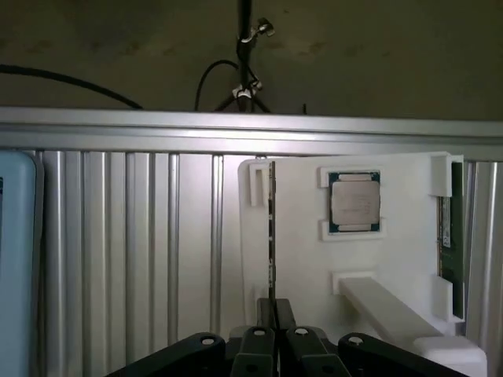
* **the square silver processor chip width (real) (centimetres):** 4.2
